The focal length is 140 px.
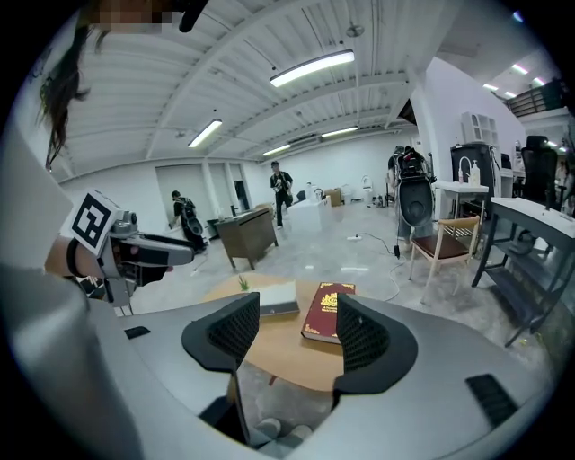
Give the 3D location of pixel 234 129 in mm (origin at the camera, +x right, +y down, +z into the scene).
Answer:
(-1579, -2640, 2962)

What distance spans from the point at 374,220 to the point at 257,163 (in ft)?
16.688

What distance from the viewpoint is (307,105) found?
257.6 cm

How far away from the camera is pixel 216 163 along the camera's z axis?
420.5 cm

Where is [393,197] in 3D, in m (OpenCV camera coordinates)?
(3.073, -0.990, 3.623)

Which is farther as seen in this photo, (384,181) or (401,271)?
(384,181)

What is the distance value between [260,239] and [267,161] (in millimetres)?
4543

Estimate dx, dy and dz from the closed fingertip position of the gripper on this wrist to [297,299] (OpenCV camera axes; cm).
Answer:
(2.4, 29.7, 51.9)

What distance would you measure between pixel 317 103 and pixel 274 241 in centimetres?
334.8

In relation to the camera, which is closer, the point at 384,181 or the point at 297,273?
the point at 297,273

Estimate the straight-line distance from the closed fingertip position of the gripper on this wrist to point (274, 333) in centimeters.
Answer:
52.0

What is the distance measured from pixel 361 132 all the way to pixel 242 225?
514.8cm

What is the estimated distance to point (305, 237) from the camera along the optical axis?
2649 millimetres

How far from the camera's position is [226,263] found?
2186 millimetres

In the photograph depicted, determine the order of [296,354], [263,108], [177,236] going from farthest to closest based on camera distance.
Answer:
[177,236] → [263,108] → [296,354]

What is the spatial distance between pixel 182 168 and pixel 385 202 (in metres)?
6.230

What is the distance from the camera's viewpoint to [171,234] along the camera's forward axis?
2587 mm

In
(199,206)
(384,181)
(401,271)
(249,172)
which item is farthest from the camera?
(249,172)

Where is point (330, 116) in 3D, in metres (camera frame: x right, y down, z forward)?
(1.046, -3.294, 3.219)

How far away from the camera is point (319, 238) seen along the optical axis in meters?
2.471

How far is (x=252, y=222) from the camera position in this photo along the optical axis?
1892 millimetres

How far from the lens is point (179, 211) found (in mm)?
2621

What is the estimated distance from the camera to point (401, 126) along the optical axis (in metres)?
3.180

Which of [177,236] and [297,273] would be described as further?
[177,236]

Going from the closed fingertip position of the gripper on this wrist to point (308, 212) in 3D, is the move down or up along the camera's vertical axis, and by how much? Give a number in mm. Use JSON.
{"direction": "up", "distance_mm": 396}

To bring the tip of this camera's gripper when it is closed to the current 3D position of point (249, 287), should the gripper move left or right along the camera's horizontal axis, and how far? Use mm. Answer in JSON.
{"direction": "left", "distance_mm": 259}

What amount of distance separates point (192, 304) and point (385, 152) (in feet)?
21.291
